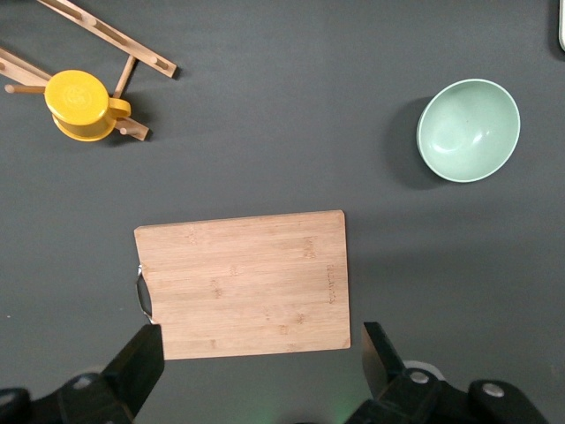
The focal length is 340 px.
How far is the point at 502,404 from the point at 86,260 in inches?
24.08

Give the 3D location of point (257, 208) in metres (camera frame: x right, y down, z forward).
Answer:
(-0.044, -0.011, 0.538)

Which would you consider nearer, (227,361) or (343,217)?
(343,217)

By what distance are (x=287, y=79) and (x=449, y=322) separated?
0.477 metres

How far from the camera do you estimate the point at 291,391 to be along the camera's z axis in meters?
0.614

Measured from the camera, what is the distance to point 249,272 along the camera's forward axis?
550mm

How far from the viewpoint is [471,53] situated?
0.481 m

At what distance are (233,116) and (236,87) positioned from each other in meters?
0.041

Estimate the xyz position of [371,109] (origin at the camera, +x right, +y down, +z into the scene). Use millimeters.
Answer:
(126, -156, 501)

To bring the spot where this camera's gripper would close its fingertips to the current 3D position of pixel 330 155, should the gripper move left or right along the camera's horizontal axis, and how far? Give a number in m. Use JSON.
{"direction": "right", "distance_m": 0.079}

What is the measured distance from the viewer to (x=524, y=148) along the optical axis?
51.0cm

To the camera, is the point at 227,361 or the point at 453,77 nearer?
the point at 453,77

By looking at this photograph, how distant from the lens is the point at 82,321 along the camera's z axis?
0.589m

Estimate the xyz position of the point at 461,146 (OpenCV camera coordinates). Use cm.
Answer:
(25.9, -10.2, 50.1)

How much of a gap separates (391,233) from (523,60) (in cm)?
30.8

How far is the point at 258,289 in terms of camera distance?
556 mm

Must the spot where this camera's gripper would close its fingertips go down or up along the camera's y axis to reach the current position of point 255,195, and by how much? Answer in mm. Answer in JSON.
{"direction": "up", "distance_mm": 93}

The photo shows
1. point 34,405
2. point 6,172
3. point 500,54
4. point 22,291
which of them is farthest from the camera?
point 22,291

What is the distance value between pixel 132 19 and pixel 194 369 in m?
0.569

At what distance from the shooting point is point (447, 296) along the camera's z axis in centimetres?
56.7

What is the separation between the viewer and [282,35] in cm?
48.0

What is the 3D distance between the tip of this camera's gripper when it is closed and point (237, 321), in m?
0.427

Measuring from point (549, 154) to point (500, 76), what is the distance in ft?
0.465

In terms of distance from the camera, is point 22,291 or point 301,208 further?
point 22,291

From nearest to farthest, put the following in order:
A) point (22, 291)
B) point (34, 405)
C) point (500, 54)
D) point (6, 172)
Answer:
point (34, 405), point (500, 54), point (6, 172), point (22, 291)

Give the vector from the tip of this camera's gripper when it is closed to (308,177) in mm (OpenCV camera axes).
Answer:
(46, -120, 362)

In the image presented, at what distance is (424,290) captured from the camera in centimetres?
56.5
